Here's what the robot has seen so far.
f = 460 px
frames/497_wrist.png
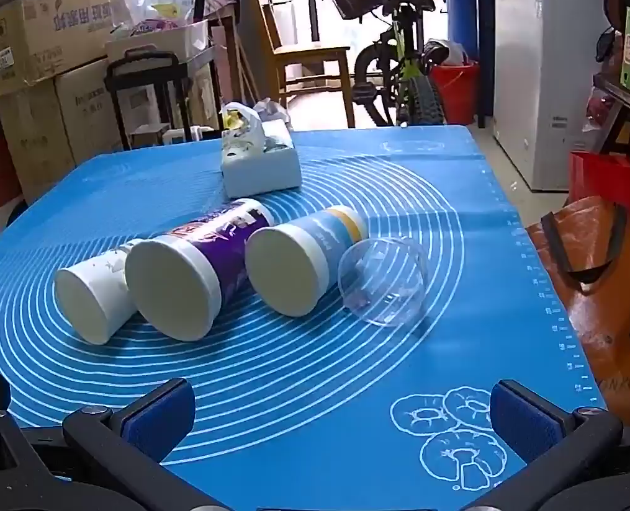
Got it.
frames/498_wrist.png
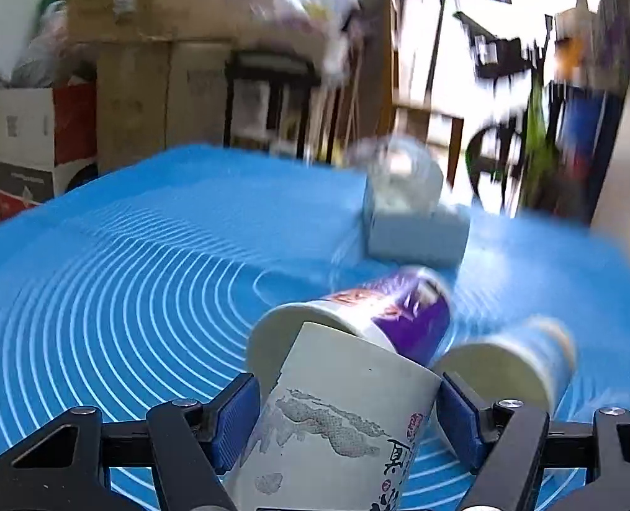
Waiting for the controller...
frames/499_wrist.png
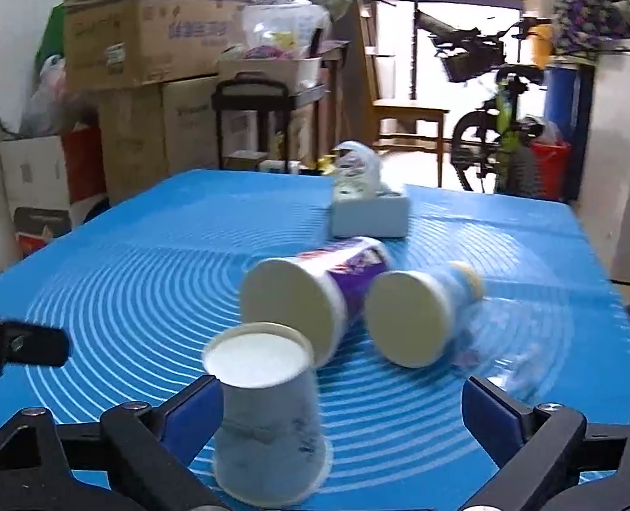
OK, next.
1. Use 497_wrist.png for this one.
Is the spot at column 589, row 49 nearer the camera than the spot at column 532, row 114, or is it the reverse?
The spot at column 589, row 49
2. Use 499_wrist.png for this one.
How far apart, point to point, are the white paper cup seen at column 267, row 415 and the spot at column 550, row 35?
Approx. 232.4 cm
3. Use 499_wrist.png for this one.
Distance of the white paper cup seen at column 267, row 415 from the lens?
Approx. 19.8 cm
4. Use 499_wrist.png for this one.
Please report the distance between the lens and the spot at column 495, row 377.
Approx. 29.9 cm
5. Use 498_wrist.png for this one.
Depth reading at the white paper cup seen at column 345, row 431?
Approx. 11.3 cm
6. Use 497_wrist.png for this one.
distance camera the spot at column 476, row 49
Approx. 195.0 cm
